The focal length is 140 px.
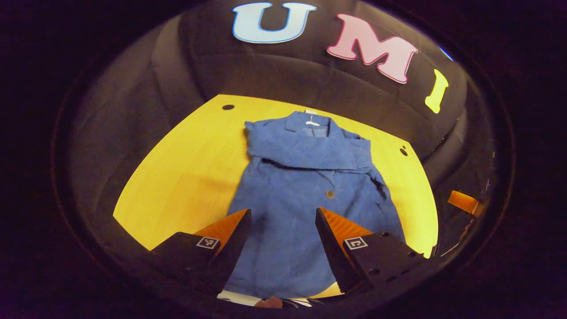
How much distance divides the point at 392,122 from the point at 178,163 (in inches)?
33.69

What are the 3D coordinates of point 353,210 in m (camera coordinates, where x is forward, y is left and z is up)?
(0.268, -0.152, -0.117)

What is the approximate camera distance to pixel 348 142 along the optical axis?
0.415 meters

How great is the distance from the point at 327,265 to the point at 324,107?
2.125ft

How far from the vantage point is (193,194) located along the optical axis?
0.255m

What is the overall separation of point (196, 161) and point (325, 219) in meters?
0.339

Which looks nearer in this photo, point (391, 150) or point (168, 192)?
point (168, 192)

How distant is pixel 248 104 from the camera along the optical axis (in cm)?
55.8

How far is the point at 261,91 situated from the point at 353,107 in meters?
0.428

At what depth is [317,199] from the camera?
11.42 inches

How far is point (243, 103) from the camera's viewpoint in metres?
0.567

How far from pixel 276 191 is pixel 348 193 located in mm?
168

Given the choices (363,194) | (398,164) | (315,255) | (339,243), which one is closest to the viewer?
(339,243)

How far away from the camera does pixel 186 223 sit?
20.8 cm

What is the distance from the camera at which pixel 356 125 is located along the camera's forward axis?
56.0 cm

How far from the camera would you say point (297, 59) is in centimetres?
40.4

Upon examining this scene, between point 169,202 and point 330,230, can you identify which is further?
point 169,202

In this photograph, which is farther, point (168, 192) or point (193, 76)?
point (193, 76)

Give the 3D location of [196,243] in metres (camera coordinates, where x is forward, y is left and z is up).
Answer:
(0.065, 0.057, -0.059)

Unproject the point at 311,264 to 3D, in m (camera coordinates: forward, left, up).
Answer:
(0.185, -0.049, -0.201)

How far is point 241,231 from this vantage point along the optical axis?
11.1cm

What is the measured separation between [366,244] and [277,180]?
0.844 feet

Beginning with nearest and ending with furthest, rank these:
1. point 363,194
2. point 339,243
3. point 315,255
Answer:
point 339,243
point 315,255
point 363,194
